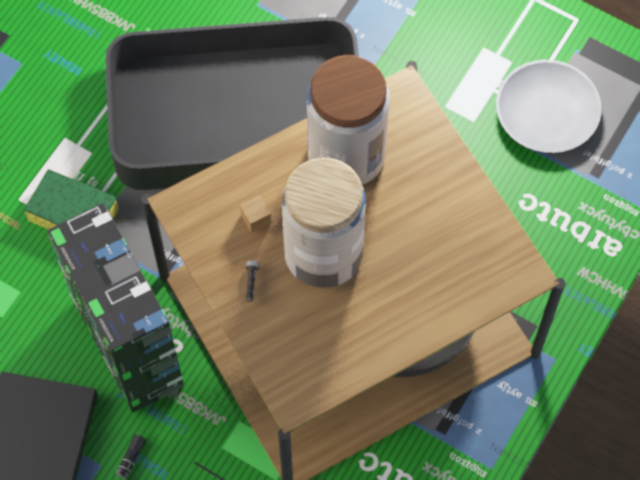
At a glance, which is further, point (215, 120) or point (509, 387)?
point (215, 120)

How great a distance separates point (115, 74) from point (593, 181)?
0.601m

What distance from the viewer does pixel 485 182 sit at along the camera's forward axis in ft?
5.787

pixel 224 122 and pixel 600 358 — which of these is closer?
pixel 224 122

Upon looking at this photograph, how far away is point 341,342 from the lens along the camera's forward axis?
66.59 inches

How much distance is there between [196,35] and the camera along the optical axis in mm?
2031

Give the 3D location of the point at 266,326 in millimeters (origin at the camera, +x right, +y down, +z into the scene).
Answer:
(-55, 88, 1698)

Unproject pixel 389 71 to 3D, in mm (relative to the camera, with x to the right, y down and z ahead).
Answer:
(86, -209, 2065)

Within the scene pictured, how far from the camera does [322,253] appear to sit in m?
1.628

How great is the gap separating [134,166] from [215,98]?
0.160m

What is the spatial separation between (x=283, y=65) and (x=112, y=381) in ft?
1.492

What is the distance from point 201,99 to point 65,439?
0.461 m

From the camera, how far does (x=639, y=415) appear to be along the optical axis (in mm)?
2636

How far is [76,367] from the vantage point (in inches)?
75.15

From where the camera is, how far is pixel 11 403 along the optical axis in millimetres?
1868

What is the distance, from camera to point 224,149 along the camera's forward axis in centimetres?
201.8

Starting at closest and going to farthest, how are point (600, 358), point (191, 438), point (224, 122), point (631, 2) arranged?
point (191, 438) → point (224, 122) → point (600, 358) → point (631, 2)
